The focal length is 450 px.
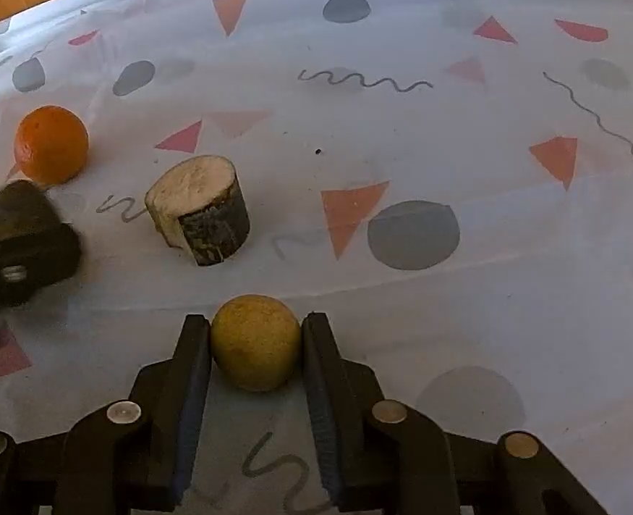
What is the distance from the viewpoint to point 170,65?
0.240 metres

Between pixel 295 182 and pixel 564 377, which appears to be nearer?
pixel 564 377

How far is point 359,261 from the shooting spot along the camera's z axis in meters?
0.139

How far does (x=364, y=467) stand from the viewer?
0.237 feet

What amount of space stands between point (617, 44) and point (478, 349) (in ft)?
0.711

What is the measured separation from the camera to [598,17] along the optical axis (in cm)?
21.5

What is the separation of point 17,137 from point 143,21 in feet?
0.405

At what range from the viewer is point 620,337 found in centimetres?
10.7

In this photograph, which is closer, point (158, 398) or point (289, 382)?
point (158, 398)

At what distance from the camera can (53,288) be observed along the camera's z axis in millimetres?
147

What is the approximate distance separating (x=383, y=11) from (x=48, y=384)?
256mm

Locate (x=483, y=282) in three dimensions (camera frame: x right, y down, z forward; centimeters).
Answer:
(5.0, 0.8, 12.7)

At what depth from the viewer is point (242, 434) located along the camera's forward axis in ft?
0.360

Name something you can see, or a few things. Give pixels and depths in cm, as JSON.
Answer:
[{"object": "table", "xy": [482, 138], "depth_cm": 16.5}, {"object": "small yellow fruit", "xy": [256, 341], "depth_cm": 10.6}]

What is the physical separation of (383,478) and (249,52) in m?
0.231

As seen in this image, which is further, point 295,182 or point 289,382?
point 295,182

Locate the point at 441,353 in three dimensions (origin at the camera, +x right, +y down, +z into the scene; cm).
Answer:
(3.4, 2.6, 11.6)

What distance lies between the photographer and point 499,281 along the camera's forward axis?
0.127 metres
